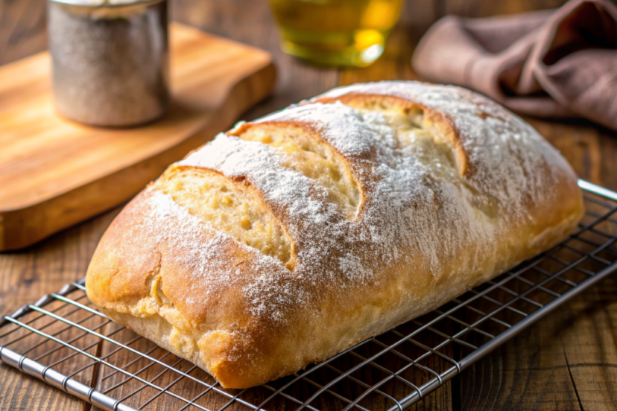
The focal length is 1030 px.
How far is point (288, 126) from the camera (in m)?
0.497
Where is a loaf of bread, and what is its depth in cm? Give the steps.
Pixel: (331, 226)
Edge pixels: (93, 301), (559, 155)
Size in the image = sqrt((559 - 93)^2 + (301 - 155)^2) = 488 px
True size: about 22.0 cm
Depth = focal length * true size / size in the image = 1030 * 22.0 / 488 = 46.4 cm
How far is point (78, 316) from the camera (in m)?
0.492
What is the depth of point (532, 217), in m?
0.508
